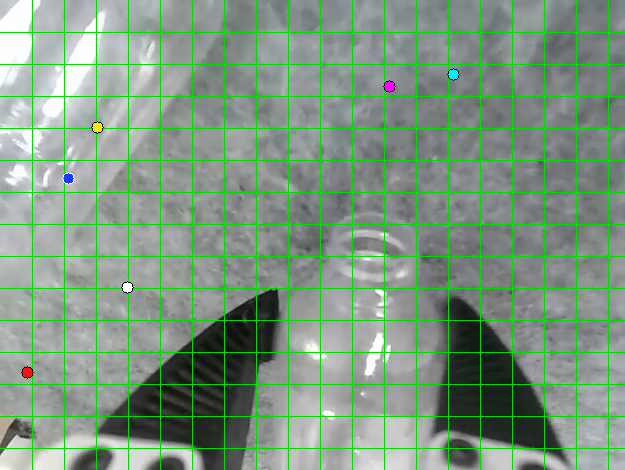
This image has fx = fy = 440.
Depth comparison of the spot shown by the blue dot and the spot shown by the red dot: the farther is the spot shown by the red dot.
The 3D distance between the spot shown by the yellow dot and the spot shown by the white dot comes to 0.05 meters.
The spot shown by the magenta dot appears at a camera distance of 0.09 meters.
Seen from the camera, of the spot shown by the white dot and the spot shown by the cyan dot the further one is the spot shown by the white dot.
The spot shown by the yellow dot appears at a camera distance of 0.11 meters.
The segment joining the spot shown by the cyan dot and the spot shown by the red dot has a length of 0.18 meters.
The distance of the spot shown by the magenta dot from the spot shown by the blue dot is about 0.09 meters.
